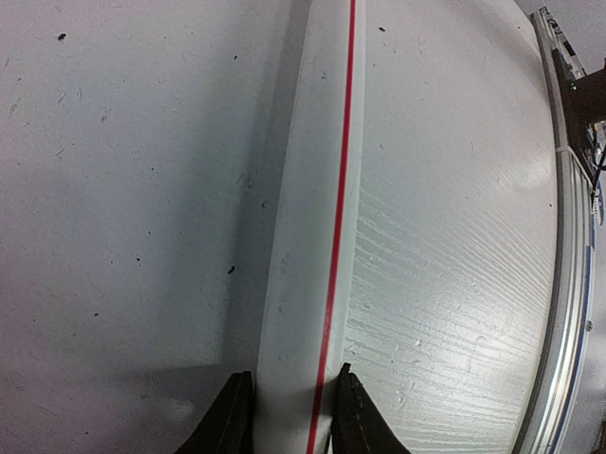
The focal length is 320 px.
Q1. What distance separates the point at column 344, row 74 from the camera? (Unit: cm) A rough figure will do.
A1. Its depth is about 11 centimeters.

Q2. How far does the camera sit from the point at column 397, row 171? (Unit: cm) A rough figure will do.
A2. The camera is 14 centimeters from the point at column 397, row 171.

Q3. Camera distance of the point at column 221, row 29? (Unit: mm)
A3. 110 millimeters or so.

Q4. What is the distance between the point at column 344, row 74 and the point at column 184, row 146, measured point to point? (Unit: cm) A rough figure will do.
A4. Just about 6 centimeters.

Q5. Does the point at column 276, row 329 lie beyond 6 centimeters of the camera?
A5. Yep

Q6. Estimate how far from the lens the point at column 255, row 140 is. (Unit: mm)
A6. It's about 110 millimeters away.

